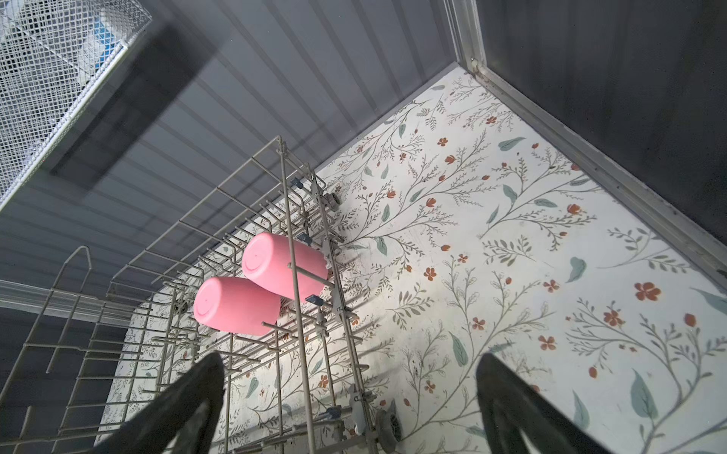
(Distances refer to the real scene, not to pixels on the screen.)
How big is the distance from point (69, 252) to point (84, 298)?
0.727ft

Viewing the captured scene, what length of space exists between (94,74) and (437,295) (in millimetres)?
486

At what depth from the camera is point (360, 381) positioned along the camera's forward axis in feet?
0.889

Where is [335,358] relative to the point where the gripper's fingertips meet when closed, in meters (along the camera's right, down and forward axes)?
(-0.021, 0.137, 0.276)

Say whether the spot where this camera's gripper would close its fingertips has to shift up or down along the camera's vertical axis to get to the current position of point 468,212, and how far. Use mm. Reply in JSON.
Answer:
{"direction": "up", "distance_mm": 62}

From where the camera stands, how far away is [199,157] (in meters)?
0.544

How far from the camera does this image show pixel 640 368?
8.44 inches

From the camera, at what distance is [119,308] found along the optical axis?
2.762ft

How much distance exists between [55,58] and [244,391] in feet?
1.647

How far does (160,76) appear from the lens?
1.393 ft

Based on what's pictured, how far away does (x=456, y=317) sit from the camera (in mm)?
306

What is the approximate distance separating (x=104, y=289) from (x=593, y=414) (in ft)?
3.644

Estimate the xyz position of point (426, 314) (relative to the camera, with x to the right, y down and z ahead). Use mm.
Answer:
(98, 113, 326)

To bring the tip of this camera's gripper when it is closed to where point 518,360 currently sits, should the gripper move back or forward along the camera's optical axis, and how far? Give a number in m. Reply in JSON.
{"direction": "forward", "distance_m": 0.164}

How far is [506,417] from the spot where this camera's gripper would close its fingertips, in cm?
5.3

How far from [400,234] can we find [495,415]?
317 mm

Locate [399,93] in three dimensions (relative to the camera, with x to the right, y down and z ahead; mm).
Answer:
(106, -255, 544)

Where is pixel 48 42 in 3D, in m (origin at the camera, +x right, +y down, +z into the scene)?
(-0.338, -0.188, 0.284)

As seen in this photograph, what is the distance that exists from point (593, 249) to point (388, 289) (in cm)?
23.4

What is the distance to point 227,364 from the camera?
48.5cm

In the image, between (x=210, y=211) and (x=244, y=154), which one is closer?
(x=244, y=154)

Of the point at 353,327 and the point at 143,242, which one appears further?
the point at 143,242

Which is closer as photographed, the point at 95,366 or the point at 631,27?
the point at 631,27

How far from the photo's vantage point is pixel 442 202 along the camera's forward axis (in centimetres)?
38.0

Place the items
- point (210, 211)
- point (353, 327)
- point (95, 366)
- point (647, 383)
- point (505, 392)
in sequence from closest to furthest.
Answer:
point (505, 392) < point (647, 383) < point (353, 327) < point (210, 211) < point (95, 366)

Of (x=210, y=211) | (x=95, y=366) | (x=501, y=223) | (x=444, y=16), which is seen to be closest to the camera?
(x=501, y=223)

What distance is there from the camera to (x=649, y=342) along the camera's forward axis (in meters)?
0.217
